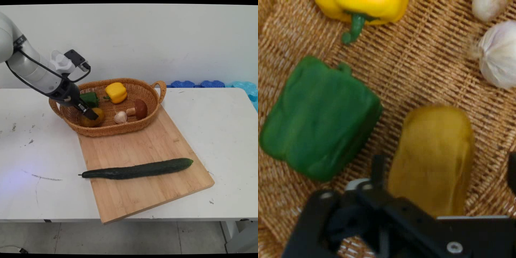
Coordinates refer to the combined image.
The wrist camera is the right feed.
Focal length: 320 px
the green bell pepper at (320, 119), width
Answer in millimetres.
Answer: ~69mm
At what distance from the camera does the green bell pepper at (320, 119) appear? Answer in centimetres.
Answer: ~21.5cm
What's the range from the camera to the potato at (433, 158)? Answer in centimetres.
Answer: ~21.5cm
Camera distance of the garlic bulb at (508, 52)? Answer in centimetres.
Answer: ~23.5cm
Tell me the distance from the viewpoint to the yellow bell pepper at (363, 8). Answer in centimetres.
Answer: ~23.3cm
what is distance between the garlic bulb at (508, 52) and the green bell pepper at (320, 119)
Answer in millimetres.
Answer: ~141mm
